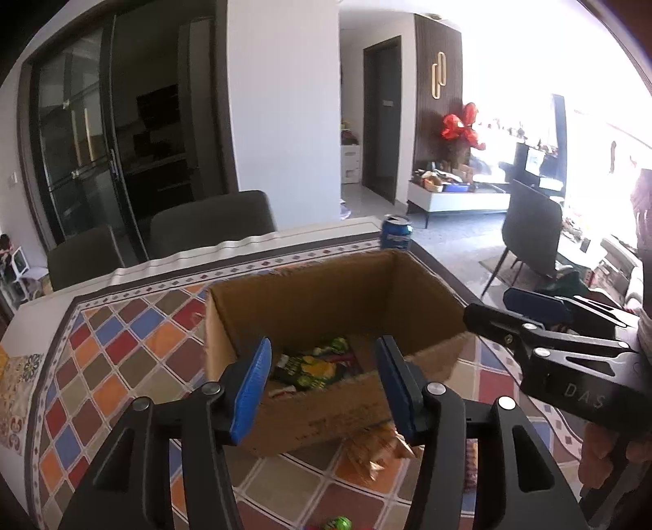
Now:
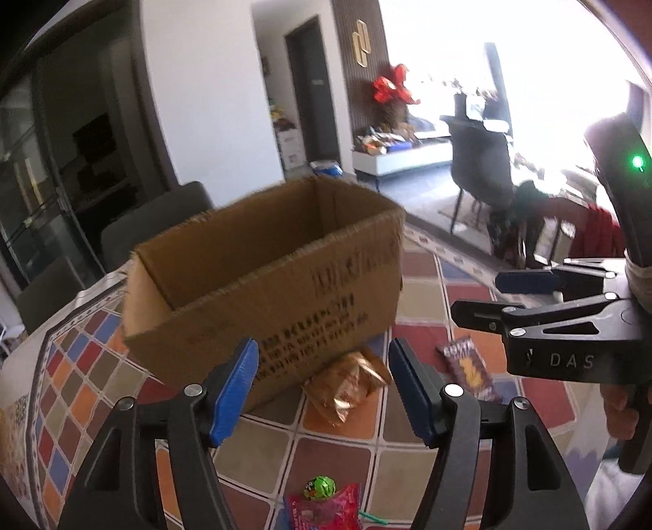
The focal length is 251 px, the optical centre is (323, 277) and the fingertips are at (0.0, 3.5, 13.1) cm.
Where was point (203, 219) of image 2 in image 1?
[286, 273]
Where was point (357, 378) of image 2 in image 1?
[393, 448]
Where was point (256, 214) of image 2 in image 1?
[337, 278]
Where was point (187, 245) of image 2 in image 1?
[264, 293]
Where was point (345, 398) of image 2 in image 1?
[380, 462]
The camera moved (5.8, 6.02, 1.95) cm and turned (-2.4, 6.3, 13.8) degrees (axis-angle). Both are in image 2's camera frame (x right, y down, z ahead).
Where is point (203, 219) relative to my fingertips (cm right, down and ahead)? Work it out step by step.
Match in image 1: (286, 273)
Lens distortion: too large to triangulate
Depth: about 24.2 cm
Right of the camera: about -12.7 cm
Down from the camera: about -6.2 cm
From the fingertips = (right, down, depth) - fingertips = (-12.7, -6.2, 24.2) - (0.0, 3.5, 13.1) = (-12.7, -9.7, 11.1) cm
If I closed now, would that point be between the fingertips? no
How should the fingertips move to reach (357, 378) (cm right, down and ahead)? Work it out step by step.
Match in image 1: (393, 448)
Lens distortion: too large to triangulate
Depth: about 20.4 cm
Right of the camera: about 3.0 cm
Down from the camera: about 8.8 cm
From the fingertips = (right, down, depth) - fingertips = (3.0, 8.8, 20.4) - (0.0, 3.5, 13.1) = (3.0, 5.3, 7.3) cm
If I closed now, would that point be between the fingertips? no
